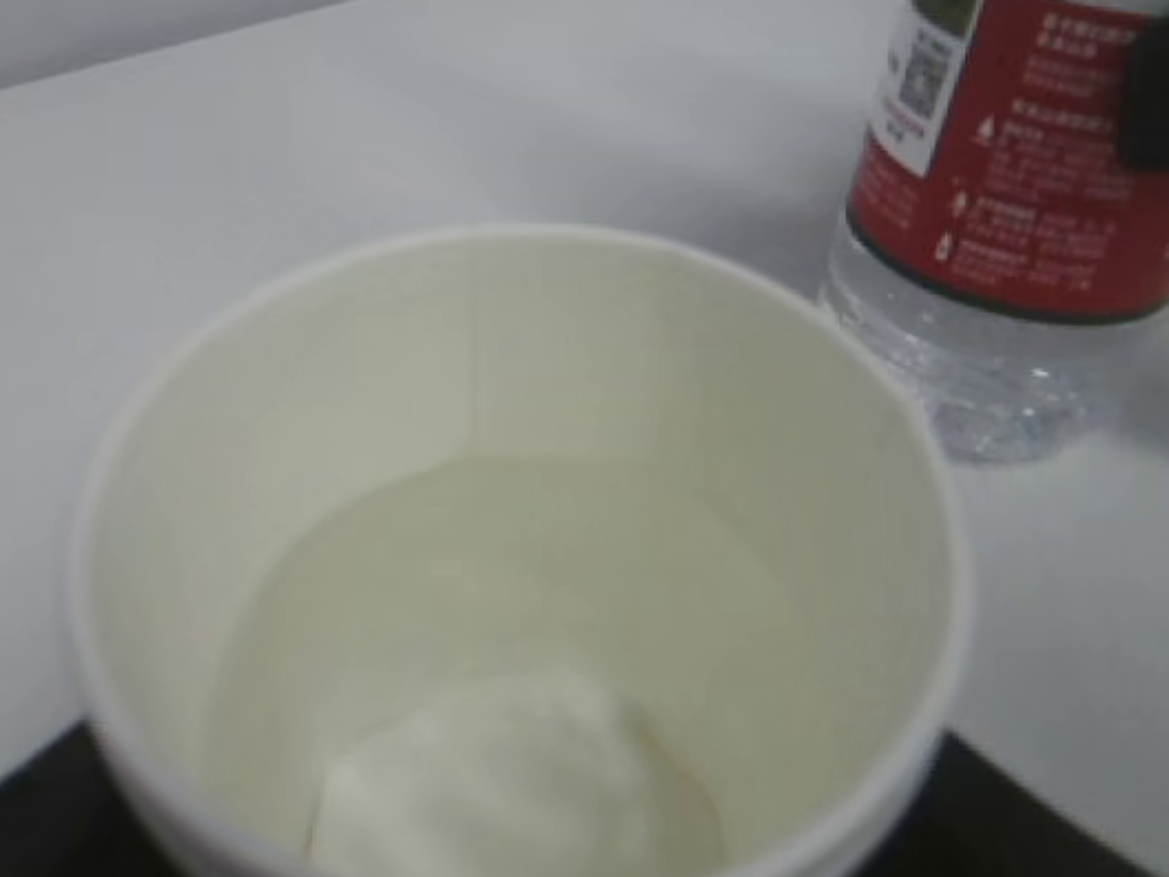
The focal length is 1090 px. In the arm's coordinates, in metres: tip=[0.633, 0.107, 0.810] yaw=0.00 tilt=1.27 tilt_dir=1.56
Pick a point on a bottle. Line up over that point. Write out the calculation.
Bottle: pixel (1008, 264)
Spot straight below the gripper: (507, 850)
Offset right in the picture ≈ 0.082 m
Offset up in the picture ≈ 0.085 m
Picture right, in the arm's axes = (cos(yaw), sin(yaw)) = (cos(0.00), sin(0.00)) = (1.000, 0.000)
Picture up, in the arm's axes = (-sin(yaw), cos(yaw)) = (0.000, 1.000)
Move = offset right × picture right + offset up × picture up = 0.082 × (1.000, 0.000) + 0.085 × (0.000, 1.000) = (0.082, 0.085) m
Target = tip + move = (0.633, 0.107) + (0.082, 0.085) = (0.715, 0.192) m
Distance to move = √(0.082² + 0.085²) = 0.118 m
Lined up before moving (within 0.02 m)? 0.118 ≥ 0.02, so no
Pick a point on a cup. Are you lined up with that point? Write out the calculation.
Cup: pixel (397, 359)
Spot straight below the gripper: (507, 850)
Offset right in the picture ≈ -0.014 m
Offset up in the picture ≈ 0.016 m
Picture right, in the arm's axes = (cos(yaw), sin(yaw)) = (cos(0.00), sin(0.00)) = (1.000, 0.000)
Picture up, in the arm's axes = (-sin(yaw), cos(yaw)) = (0.000, 1.000)
Move = offset right × picture right + offset up × picture up = -0.014 × (1.000, 0.000) + 0.016 × (0.000, 1.000) = (-0.014, 0.016) m
Target = tip + move = (0.633, 0.107) + (-0.014, 0.016) = (0.619, 0.123) m
Distance to move = √((-0.014)² + 0.016²) = 0.021 m
Lined up (within 0.02 m)? 0.021 ≥ 0.02, so no
